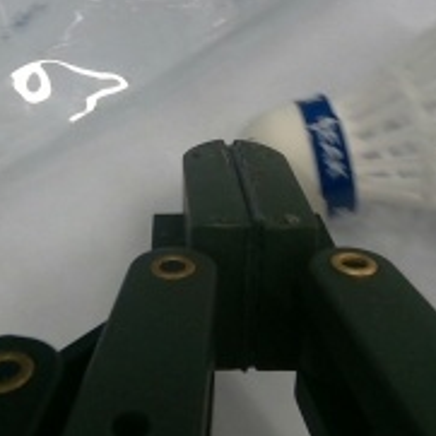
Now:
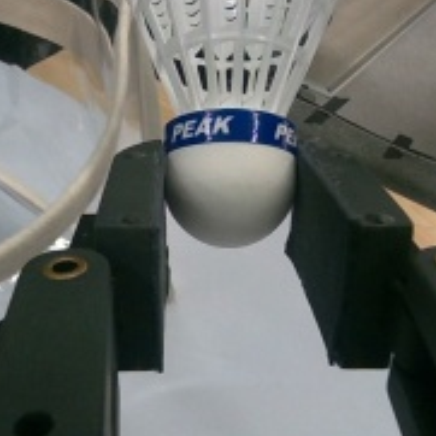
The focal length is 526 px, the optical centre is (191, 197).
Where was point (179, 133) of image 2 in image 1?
moved
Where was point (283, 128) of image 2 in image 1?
on the gripper
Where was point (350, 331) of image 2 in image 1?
on the gripper
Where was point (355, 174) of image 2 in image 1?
on the gripper
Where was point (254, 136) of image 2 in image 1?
moved
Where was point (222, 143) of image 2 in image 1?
moved
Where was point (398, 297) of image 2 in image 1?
on the gripper
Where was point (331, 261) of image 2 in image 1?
on the gripper
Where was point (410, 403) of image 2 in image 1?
on the gripper
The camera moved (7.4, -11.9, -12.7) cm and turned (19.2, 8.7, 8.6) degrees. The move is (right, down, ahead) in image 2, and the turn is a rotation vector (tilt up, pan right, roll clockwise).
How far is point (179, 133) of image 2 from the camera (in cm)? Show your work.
In image 1: it moved, so can't triangulate
Estimated depth ~ 10.7 cm
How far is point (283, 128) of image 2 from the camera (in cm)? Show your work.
In image 1: it moves with the camera, so can't triangulate
Estimated depth ~ 10.5 cm
